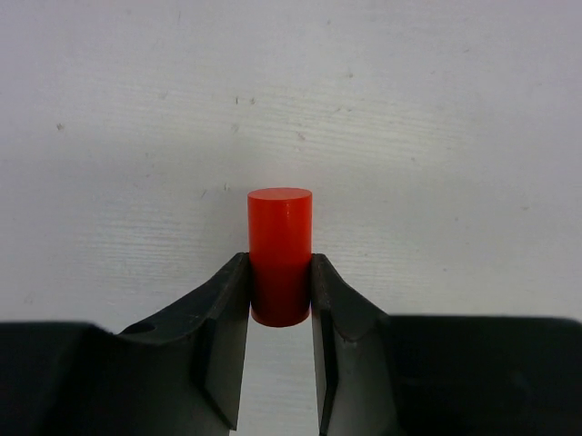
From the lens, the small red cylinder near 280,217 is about 4.8 inches away.
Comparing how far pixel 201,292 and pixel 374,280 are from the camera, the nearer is pixel 201,292.
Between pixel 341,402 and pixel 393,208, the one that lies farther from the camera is pixel 393,208.
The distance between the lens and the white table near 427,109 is 8.1 inches.
